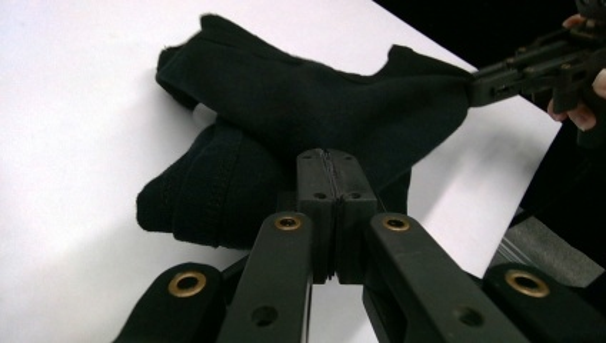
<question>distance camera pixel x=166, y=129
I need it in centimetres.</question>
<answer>22.8cm</answer>
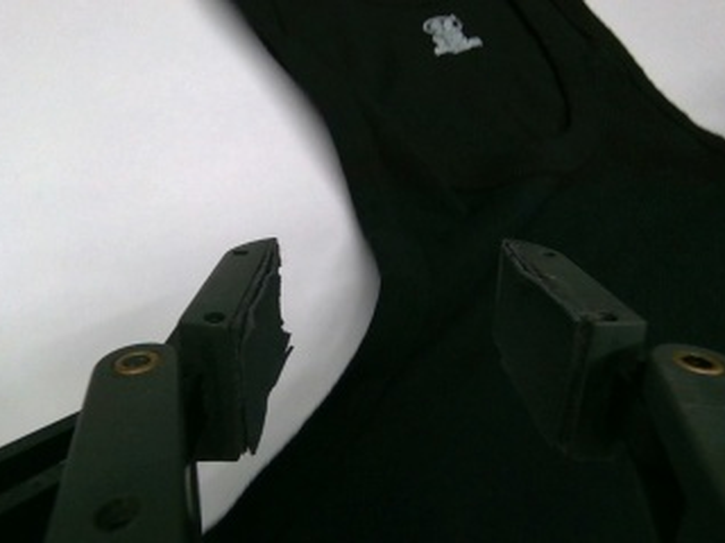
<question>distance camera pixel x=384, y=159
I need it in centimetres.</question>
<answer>20.2cm</answer>
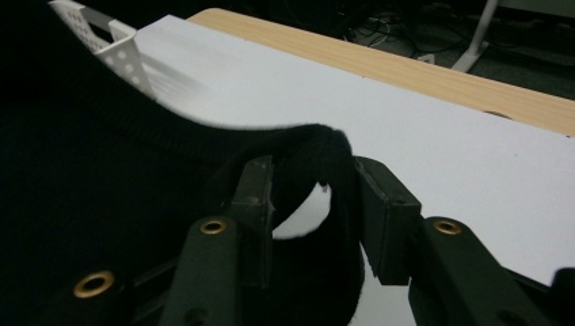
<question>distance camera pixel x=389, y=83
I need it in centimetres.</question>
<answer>37.3cm</answer>
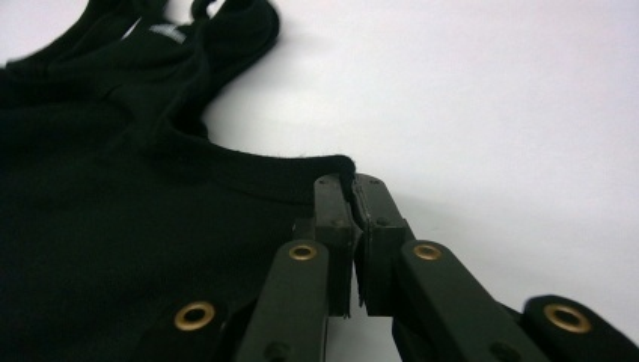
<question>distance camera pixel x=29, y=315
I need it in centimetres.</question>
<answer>13.4cm</answer>
